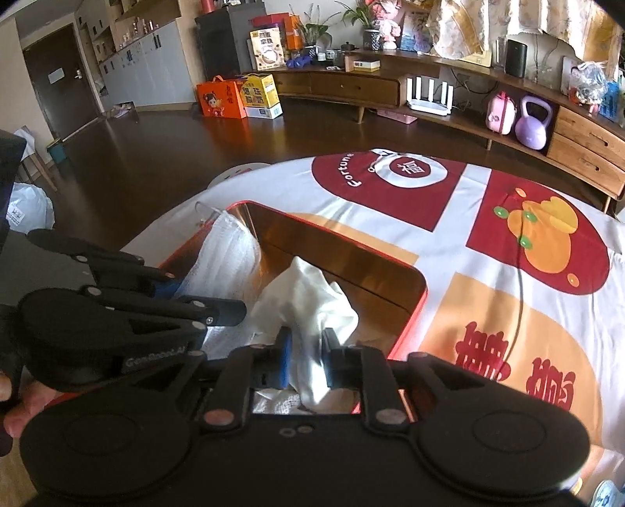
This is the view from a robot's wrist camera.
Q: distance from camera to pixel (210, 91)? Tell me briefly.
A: Depth: 1.90 meters.
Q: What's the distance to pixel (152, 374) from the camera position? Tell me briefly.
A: Approximately 0.07 meters.
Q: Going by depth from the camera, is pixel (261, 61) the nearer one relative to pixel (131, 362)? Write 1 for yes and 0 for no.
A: 0
